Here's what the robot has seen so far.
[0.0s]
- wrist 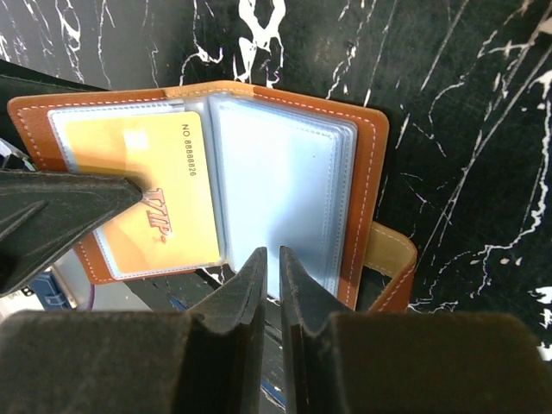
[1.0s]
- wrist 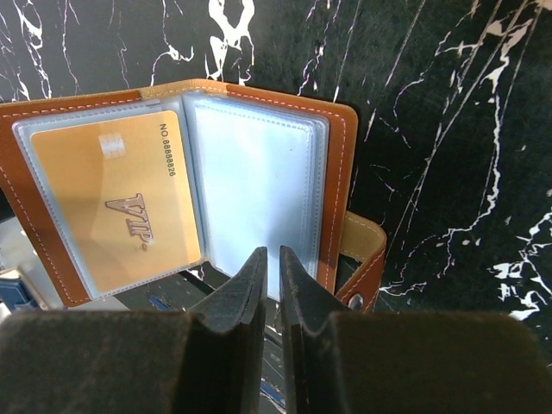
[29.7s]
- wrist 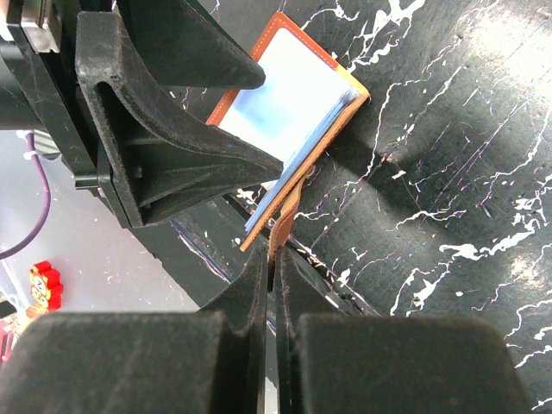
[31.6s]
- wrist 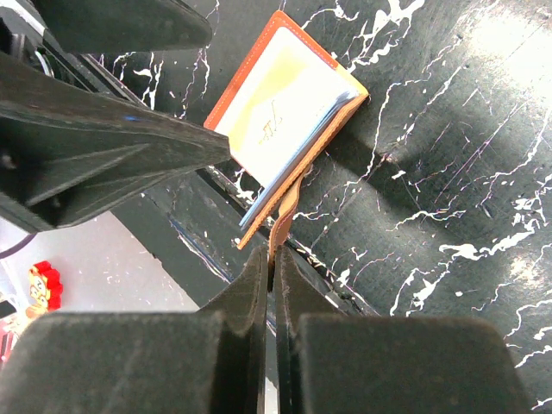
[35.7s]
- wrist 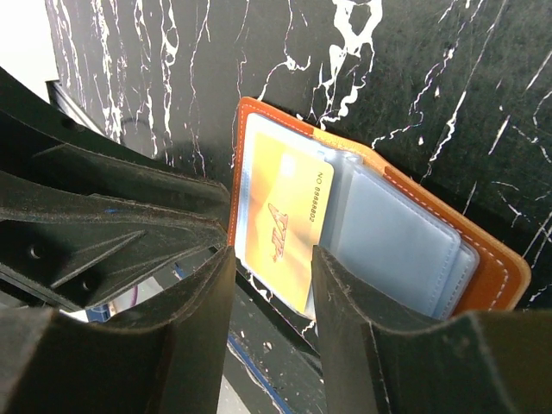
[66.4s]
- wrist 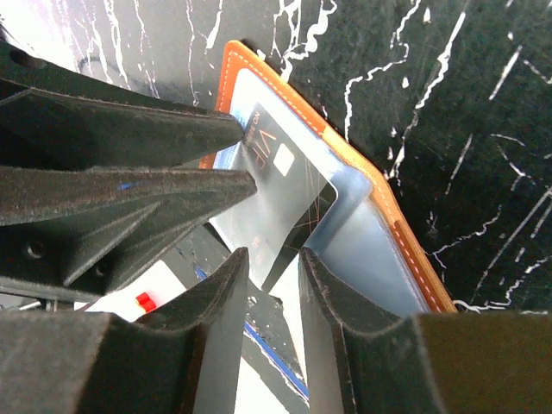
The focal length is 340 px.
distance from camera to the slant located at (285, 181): 14 cm.
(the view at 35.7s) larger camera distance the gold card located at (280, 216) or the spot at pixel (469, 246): The gold card located at (280, 216).
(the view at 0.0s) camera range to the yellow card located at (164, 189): 15 cm.
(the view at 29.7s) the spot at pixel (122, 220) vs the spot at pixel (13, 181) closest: The spot at pixel (122, 220).
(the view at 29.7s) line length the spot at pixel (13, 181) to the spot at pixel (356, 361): 60 cm.
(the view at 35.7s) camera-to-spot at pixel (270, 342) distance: 25 cm.
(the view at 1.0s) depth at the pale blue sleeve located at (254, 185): 14 cm.
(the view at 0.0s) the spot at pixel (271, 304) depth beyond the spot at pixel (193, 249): 3 cm.
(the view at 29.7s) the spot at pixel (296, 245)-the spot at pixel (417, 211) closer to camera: The spot at pixel (417, 211).
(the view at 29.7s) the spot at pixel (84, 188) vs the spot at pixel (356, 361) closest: The spot at pixel (356, 361).
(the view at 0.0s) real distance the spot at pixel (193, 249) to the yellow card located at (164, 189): 4 cm.
